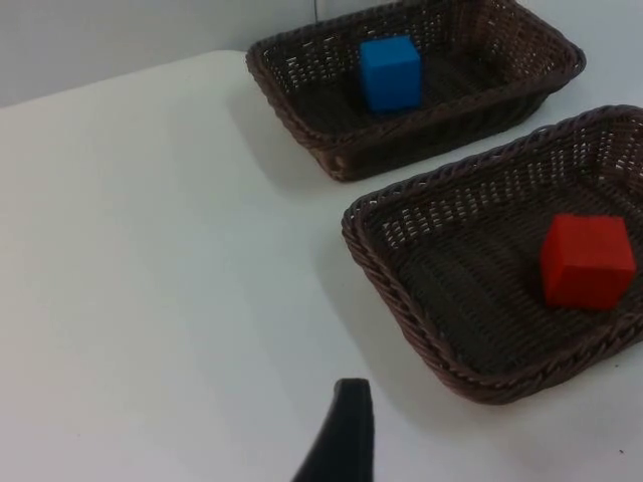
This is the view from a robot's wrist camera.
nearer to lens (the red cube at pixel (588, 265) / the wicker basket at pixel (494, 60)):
red cube
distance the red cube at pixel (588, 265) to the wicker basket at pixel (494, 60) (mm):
323
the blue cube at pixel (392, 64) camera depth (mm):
584
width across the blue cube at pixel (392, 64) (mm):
56
